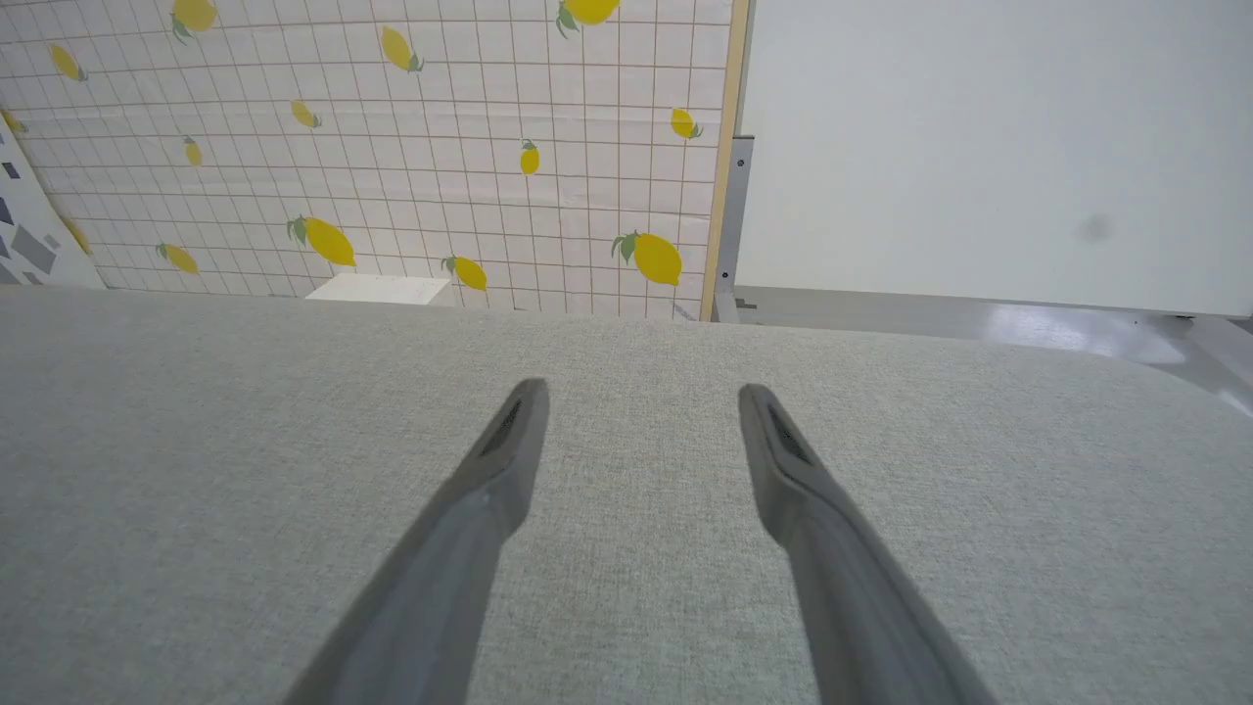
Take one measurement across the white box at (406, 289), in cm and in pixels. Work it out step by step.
Actual span: about 23.8 cm
Edges: (321, 286), (453, 292)
Apparent span = sqrt((453 - 321)^2 + (292 - 286)^2) = 132 px
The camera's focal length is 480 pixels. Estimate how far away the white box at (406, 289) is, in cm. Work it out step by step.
Distance = focal length * actual span / apparent span = 480 * 23.8 / 132 = 86.5 cm
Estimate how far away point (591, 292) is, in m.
0.838
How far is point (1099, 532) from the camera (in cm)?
18.1
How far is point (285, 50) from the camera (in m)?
0.674
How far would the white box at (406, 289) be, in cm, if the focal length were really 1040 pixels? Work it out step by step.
Distance = focal length * actual span / apparent span = 1040 * 23.8 / 132 = 187.5 cm
